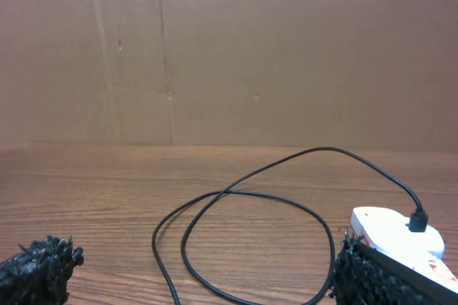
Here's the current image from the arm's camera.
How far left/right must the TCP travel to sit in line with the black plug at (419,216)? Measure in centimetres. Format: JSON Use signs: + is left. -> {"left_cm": -21.3}
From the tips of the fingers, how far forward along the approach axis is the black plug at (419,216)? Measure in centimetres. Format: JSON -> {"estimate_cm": 15.2}
